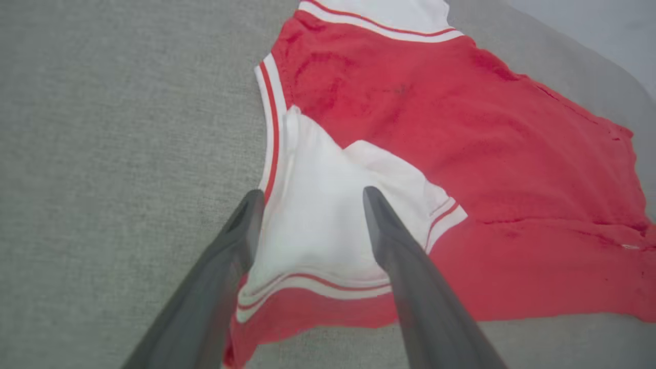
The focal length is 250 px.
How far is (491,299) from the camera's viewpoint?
0.622ft

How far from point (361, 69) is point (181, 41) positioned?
0.135 m

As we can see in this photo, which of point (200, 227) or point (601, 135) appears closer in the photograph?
point (200, 227)

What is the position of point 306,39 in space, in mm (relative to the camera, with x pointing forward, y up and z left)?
(197, 106, 16)

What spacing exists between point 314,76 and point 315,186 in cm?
8.4

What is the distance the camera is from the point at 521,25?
1.104 feet

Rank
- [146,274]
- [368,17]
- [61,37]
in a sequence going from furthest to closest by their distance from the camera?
1. [368,17]
2. [61,37]
3. [146,274]

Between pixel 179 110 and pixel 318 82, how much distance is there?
0.095 meters

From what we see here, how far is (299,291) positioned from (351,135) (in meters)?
0.108

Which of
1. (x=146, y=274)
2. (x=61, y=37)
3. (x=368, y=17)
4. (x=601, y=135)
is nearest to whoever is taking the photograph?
(x=146, y=274)

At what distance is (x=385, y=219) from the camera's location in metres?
0.086

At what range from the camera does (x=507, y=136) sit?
0.236 metres

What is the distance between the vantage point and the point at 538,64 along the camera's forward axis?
30.4cm

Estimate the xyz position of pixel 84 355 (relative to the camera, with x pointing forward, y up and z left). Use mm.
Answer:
(117, -91, 121)

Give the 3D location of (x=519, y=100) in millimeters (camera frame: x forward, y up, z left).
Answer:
(260, 78, -203)

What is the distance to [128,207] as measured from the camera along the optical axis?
138mm

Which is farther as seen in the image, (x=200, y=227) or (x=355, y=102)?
(x=355, y=102)

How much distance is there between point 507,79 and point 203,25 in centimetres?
29.4

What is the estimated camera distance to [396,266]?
7.3cm

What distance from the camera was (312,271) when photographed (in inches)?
5.81

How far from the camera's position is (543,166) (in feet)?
0.787

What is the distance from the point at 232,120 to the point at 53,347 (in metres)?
0.152

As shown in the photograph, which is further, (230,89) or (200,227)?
(230,89)
